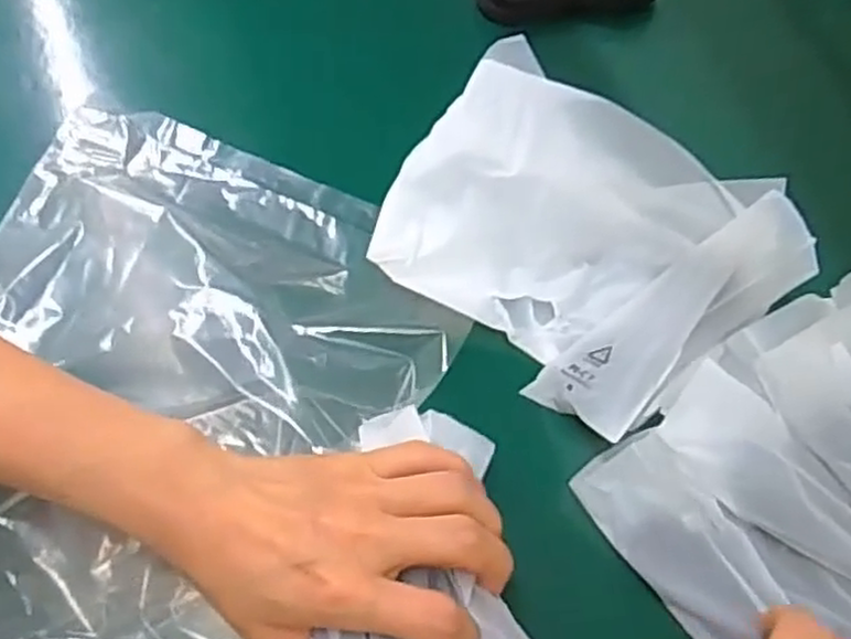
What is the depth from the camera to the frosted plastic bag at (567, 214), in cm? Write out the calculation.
Edge pixels: (484, 53), (796, 288)
Real size across the line of sight ~ 19.6 cm
Size in pixels = sqrt((796 - 484)**2 + (288 - 53)**2) = 391 px
Focal length ~ 810 px
Distance = focal length * real size / size in pixels = 810 * 19.6 / 391 = 40.6 cm
